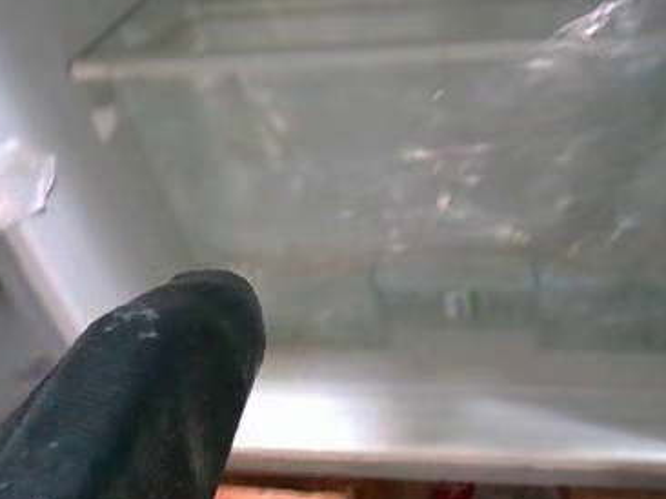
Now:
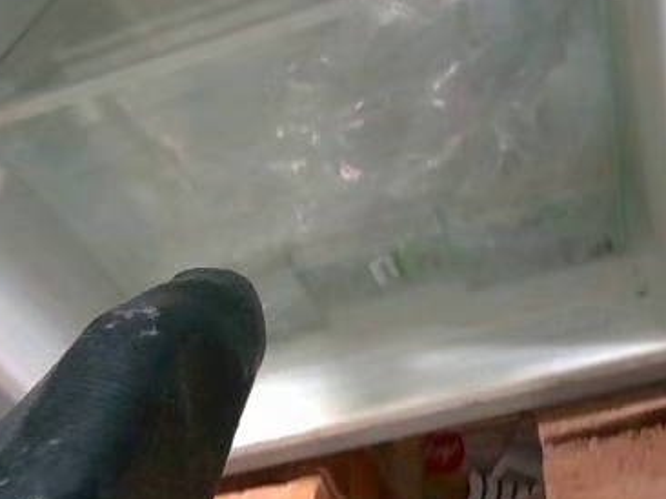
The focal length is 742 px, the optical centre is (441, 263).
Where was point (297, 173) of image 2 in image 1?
[404, 194]
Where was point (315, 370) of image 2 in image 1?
[367, 389]
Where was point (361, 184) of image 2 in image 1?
[464, 220]
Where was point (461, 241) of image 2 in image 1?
[546, 298]
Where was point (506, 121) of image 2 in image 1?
[632, 197]
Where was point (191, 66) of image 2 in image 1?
[337, 67]
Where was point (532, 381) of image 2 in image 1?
[588, 461]
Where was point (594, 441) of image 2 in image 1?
out of view
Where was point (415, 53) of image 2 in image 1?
[565, 111]
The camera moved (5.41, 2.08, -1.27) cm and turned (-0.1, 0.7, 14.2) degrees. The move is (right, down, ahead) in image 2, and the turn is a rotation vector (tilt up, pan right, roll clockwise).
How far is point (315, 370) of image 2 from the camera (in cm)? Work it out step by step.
In image 1: (367, 389)
Lens distortion: small
Corrected for the turn = (367, 389) rotated by (0.1, -0.7, -14.2) degrees = (391, 403)
Disparity in x = 391 − 315 = 76 px
Pixels from centre = 391 − 441 = -50 px
Depth = (focal length × move right − pixels from centre × move ahead) ÷ disparity = (742 × 5.41 − (-50) × (-1.27)) ÷ 76 = (4014.22 − 63.5) ÷ 76 = 3950.72 ÷ 76 = 52.0 cm
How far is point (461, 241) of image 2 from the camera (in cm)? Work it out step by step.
In image 1: (546, 298)
Lens distortion: small
Corrected for the turn = (546, 298) rotated by (0.1, -0.7, -14.2) degrees = (542, 271)
Disparity in x = 542 − 461 = 81 px
Pixels from centre = 542 − 441 = 101 px
Depth = (focal length × move right − pixels from centre × move ahead) ÷ disparity = (742 × 5.41 − 101 × (-1.27)) ÷ 81 = (4014.22 − (-128.27)) ÷ 81 = 4142.49 ÷ 81 = 51.1 cm
